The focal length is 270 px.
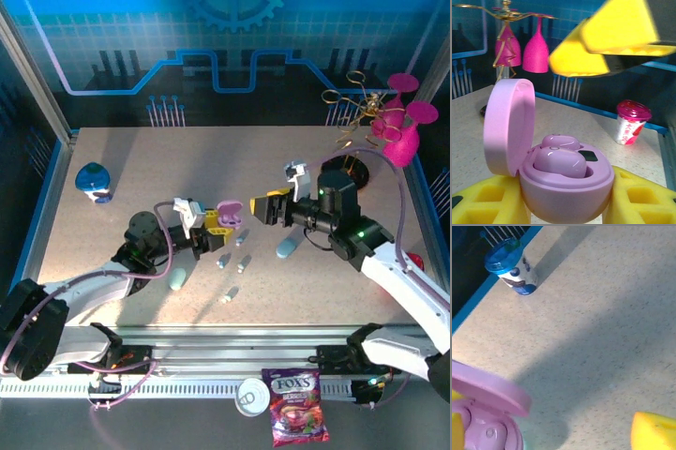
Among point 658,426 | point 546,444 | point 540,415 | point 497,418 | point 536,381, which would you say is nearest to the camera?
point 658,426

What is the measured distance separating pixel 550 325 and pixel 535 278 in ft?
0.484

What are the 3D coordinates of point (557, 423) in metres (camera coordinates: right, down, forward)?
(-0.011, 0.127, 0.413)

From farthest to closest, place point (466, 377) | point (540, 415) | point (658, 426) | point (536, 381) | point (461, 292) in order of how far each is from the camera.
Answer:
point (461, 292)
point (536, 381)
point (540, 415)
point (466, 377)
point (658, 426)

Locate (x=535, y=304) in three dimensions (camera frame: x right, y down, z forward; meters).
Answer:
(-0.063, -0.074, 0.597)

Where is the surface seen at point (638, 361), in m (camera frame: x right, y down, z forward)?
(0.107, 0.034, 0.407)

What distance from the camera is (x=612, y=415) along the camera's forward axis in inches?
15.00

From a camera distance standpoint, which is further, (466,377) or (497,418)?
(497,418)

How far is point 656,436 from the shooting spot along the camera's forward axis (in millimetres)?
77

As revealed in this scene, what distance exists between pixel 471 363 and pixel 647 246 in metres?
0.434

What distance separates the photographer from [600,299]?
51.2 cm

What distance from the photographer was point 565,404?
0.425 m

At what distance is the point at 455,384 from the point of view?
0.496 ft

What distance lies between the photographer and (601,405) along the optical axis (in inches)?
15.62

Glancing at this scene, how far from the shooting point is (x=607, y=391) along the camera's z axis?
0.404 metres

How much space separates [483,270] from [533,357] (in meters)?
0.397

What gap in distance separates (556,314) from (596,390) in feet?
0.635

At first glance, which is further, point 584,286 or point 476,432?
point 584,286

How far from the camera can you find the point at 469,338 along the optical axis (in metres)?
0.647

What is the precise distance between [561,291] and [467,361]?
25.8 centimetres

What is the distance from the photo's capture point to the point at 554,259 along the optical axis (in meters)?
0.659

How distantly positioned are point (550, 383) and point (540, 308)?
186 millimetres

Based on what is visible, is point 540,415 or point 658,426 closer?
point 658,426
